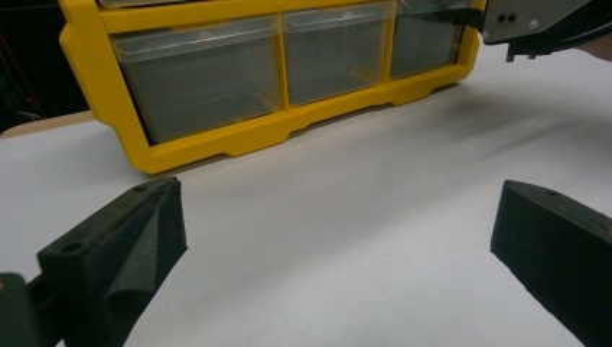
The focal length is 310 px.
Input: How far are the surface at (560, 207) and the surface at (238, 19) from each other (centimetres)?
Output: Around 22.3 cm
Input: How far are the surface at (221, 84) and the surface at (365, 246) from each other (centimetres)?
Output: Around 16.4 cm
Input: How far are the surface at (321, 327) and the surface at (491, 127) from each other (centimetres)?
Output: Around 26.3 cm
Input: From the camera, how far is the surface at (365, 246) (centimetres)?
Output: Around 19.0 cm
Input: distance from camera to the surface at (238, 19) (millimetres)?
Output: Around 227 mm
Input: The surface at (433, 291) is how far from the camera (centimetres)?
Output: Around 16.3 cm
